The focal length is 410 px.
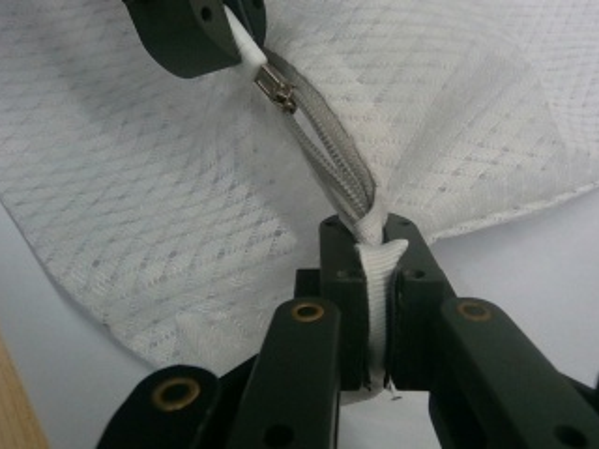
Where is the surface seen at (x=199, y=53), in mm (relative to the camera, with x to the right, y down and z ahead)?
(-22, -38, 92)

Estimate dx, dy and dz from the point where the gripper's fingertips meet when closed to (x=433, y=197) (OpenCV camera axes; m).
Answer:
(0.028, -0.016, 0.023)

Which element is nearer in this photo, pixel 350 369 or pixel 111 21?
pixel 350 369

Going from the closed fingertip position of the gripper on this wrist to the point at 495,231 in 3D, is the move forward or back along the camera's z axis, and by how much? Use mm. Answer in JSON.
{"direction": "forward", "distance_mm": 29}

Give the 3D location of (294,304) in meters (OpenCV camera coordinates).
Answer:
(-0.001, 0.014, 0.073)

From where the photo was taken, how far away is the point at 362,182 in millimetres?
91

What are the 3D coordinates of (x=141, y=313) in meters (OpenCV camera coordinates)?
(-0.041, 0.023, 0.110)

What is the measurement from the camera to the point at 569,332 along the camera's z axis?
0.135 meters

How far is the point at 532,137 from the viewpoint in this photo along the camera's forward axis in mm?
155

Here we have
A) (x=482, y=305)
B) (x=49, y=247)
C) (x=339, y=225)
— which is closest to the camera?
(x=482, y=305)

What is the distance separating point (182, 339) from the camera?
0.103 m

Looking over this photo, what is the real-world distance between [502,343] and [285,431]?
0.114 ft

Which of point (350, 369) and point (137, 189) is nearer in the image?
point (350, 369)

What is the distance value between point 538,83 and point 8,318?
0.700 feet

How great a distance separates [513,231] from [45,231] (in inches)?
6.29

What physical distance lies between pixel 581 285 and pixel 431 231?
6.4 centimetres

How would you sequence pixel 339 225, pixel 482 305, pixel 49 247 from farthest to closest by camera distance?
pixel 49 247, pixel 339 225, pixel 482 305

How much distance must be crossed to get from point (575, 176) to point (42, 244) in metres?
0.189

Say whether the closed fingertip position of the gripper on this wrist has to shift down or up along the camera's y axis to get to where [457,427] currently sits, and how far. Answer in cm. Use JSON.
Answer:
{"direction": "down", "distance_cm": 2.5}

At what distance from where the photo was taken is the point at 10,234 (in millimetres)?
135

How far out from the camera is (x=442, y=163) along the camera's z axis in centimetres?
14.2

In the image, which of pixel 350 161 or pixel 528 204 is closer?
pixel 350 161

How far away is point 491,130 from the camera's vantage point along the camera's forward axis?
0.154 m

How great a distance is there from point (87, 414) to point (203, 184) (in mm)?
75

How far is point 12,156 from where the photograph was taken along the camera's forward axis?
0.146 meters

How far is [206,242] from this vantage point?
120 mm

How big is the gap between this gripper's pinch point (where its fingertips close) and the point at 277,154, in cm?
4.2
